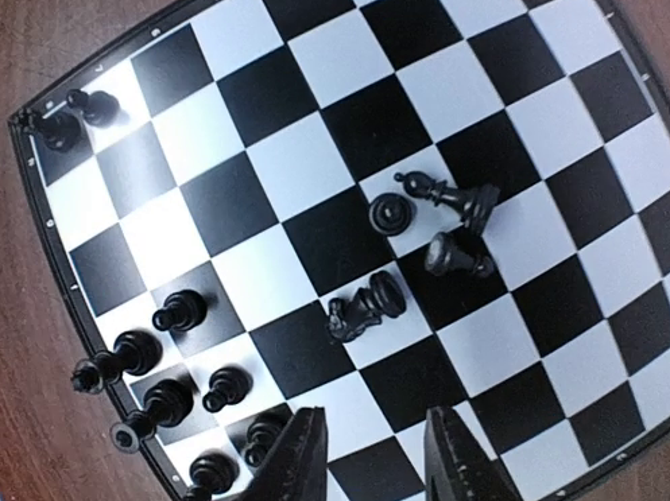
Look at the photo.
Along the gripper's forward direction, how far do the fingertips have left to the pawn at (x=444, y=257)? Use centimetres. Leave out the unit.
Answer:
7.0
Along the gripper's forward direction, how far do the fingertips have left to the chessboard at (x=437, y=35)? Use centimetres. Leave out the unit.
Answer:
12.0
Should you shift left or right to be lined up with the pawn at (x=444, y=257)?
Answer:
right
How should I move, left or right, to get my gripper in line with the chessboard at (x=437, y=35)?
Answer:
right
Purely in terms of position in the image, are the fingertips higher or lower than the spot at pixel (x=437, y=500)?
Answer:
higher
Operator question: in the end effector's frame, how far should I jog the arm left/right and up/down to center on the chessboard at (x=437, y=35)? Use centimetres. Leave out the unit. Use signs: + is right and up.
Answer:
(2.5, 7.2)
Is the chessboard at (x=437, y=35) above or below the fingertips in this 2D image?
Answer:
above
